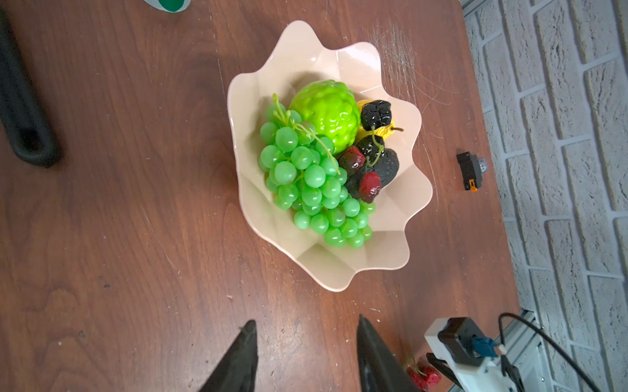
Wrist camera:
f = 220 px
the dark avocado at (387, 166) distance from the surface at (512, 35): 544 millimetres
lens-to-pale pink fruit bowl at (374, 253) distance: 252 millimetres
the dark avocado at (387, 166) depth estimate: 258 millimetres
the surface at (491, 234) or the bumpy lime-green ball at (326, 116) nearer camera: the bumpy lime-green ball at (326, 116)
